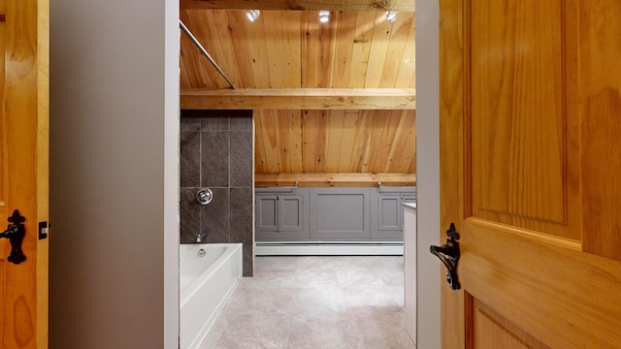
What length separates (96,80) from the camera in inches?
47.5

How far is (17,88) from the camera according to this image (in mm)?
959

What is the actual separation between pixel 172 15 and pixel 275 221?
3.76 metres

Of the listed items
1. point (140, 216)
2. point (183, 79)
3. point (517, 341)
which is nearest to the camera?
point (517, 341)

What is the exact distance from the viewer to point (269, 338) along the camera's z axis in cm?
228

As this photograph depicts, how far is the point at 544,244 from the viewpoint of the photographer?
0.57 meters

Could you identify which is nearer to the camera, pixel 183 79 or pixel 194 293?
pixel 194 293

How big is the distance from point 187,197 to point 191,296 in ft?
6.13

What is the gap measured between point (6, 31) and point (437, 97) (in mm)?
1527

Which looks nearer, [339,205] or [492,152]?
[492,152]

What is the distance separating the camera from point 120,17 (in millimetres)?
1200

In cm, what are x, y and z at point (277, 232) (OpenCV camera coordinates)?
(-53, 91, 472)

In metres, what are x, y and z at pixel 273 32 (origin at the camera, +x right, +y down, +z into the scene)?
(-0.37, -1.41, 2.97)

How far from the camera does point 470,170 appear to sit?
83 cm

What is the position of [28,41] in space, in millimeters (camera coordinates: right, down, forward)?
(-896, -424, 952)

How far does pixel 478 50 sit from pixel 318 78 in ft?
9.08

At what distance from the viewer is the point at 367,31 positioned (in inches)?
117

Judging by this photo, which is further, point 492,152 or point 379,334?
point 379,334

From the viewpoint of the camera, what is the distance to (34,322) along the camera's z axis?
96 centimetres

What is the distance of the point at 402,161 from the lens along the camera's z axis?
4.62m

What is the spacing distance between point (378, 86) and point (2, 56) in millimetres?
3143

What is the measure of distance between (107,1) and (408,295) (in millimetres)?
2456

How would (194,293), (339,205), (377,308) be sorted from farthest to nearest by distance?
(339,205)
(377,308)
(194,293)
